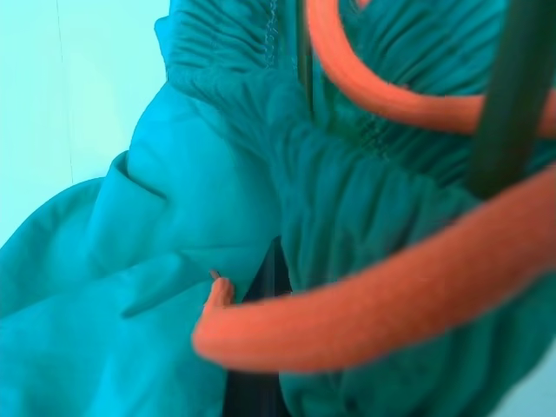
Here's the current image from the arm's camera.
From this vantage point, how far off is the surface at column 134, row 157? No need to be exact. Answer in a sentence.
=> It's 14 cm away.
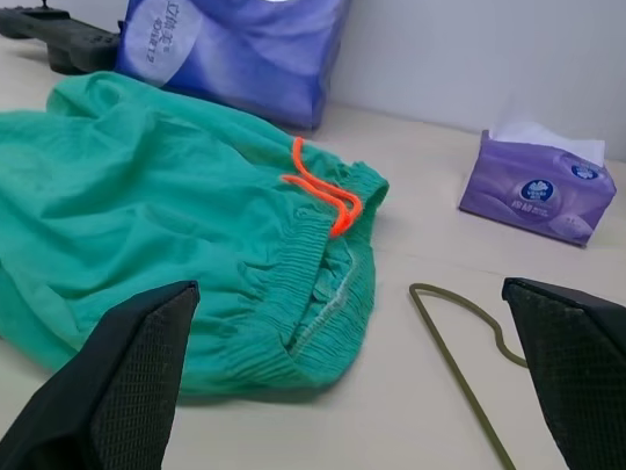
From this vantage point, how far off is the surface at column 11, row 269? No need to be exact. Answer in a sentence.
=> It's 21 cm away.
